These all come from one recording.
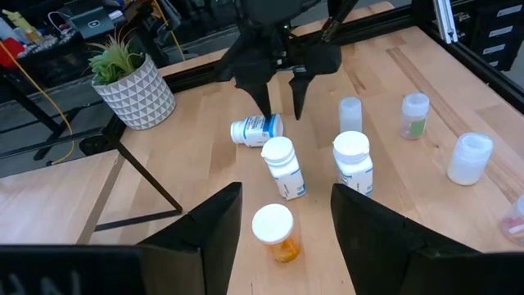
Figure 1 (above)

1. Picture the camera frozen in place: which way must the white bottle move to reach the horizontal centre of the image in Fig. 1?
left
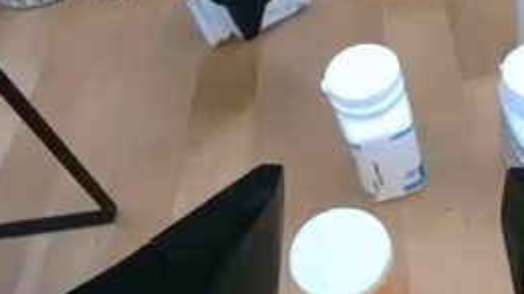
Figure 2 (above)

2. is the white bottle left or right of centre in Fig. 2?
right
